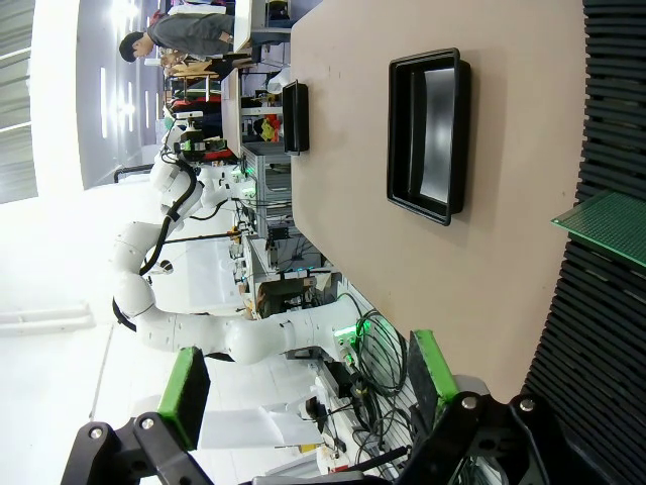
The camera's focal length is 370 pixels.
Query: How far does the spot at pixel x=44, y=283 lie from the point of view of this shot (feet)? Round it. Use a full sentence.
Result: The depth at the spot at pixel x=44, y=283 is 11 feet.
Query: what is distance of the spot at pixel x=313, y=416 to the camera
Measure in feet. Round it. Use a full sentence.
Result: The camera is separated from the spot at pixel x=313, y=416 by 4 feet.
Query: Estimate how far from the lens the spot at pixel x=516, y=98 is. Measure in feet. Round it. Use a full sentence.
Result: The distance between the lens and the spot at pixel x=516, y=98 is 1 foot.
